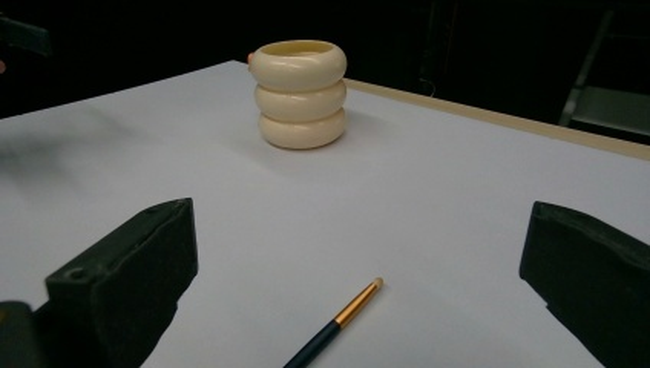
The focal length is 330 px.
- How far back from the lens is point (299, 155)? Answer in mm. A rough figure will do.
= 358
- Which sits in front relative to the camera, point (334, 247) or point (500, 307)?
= point (500, 307)
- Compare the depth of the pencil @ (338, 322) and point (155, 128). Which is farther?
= point (155, 128)
